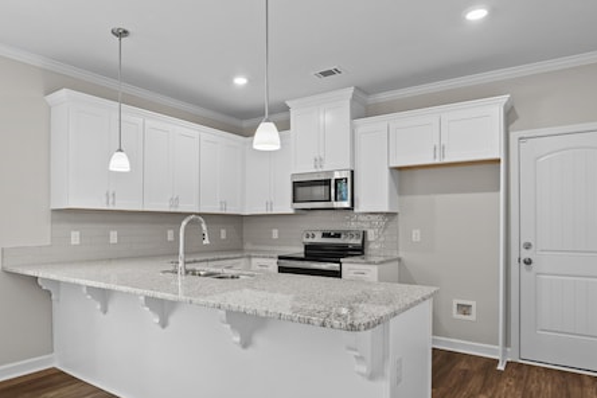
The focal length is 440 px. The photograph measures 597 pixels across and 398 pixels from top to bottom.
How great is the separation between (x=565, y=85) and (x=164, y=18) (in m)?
3.24

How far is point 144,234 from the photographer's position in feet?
14.2

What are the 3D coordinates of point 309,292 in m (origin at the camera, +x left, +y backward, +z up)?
(-0.05, -2.06, -0.45)

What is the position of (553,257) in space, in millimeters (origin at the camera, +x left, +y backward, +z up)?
(-2115, -3858, -501)

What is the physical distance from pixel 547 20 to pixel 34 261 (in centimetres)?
413

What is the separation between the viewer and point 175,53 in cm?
346

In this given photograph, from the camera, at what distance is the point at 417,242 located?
14.6 feet

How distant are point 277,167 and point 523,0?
280cm

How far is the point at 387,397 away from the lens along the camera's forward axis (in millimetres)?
1767

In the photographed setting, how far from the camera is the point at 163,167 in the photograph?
413 centimetres

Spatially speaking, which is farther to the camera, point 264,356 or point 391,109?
point 391,109

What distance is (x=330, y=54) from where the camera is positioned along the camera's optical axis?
3616 mm

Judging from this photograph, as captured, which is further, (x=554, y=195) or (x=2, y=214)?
(x=554, y=195)

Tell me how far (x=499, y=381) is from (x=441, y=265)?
1.17 metres

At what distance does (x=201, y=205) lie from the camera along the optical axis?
4.58 m

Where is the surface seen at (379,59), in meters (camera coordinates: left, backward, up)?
(-0.66, -3.76, 1.14)

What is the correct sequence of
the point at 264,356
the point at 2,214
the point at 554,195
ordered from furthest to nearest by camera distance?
the point at 554,195
the point at 2,214
the point at 264,356

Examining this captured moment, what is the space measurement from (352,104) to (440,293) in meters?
2.06

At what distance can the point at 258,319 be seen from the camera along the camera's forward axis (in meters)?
2.16

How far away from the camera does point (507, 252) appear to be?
4.04 metres

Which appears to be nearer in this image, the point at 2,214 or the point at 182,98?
the point at 2,214

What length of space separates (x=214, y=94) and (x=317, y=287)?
2.96 meters

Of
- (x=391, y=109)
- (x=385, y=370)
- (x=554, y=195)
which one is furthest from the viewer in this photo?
(x=391, y=109)
